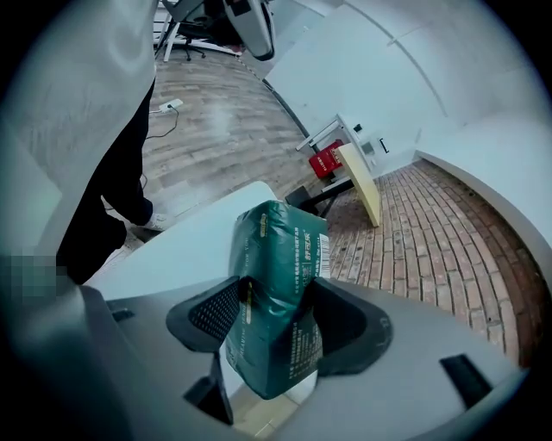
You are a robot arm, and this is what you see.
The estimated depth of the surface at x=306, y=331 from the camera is 7.7 cm.
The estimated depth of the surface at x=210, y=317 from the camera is 5.3 cm.
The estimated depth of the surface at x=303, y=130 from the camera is 200.4 cm.
